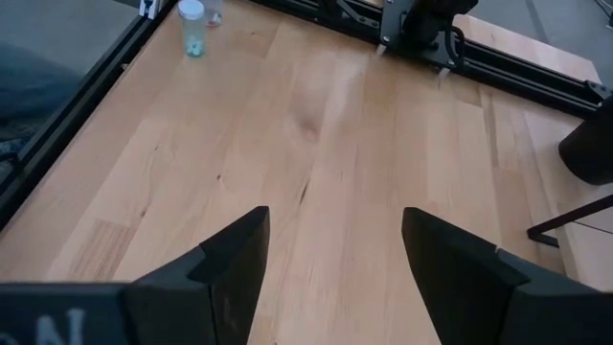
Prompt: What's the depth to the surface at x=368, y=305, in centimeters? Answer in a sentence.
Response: Measured from the camera, the surface at x=368, y=305 is 28.8 centimeters away.

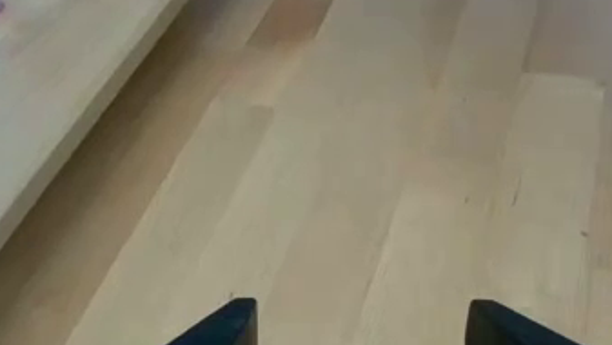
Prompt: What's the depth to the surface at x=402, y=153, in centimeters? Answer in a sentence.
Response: Measured from the camera, the surface at x=402, y=153 is 33.8 centimeters away.

